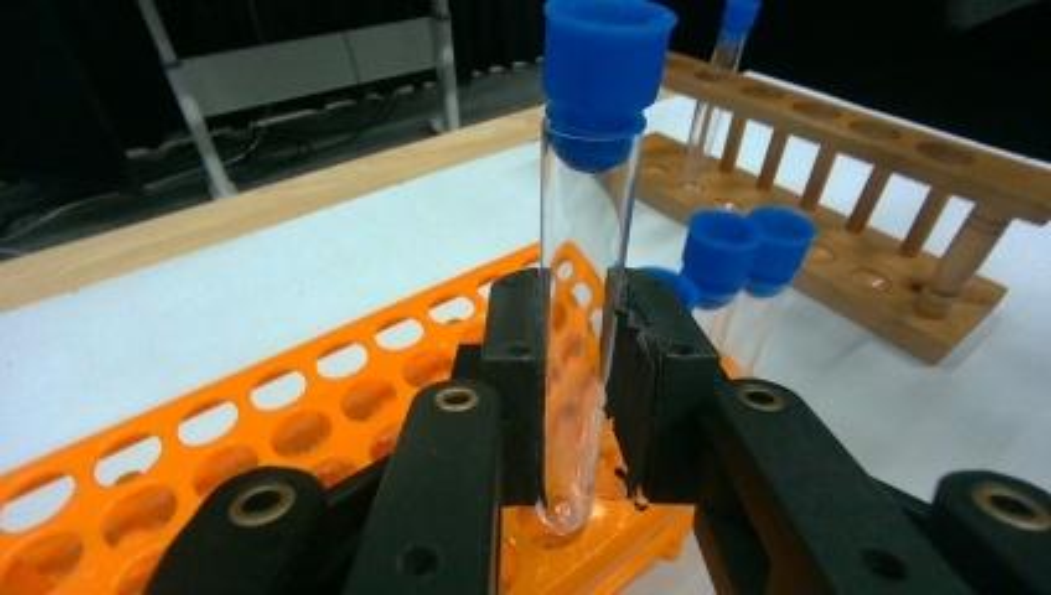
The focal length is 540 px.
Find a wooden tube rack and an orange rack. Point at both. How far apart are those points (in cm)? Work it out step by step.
Wooden tube rack: at (913, 293), depth ~ 26.6 cm
Orange rack: at (100, 502), depth ~ 14.9 cm
Gap across the image ~ 31.7 cm
Depth gap = 26.6 - 14.9 = 11.7 cm
Distance = sqrt(gap across the image**2 + depth gap**2) = sqrt(31.7**2 + 11.7**2) = 33.8 cm
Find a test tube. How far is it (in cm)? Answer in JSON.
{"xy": [608, 35], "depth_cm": 5.3}
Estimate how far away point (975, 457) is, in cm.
21.3
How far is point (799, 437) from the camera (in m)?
0.065
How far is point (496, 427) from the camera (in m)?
0.065
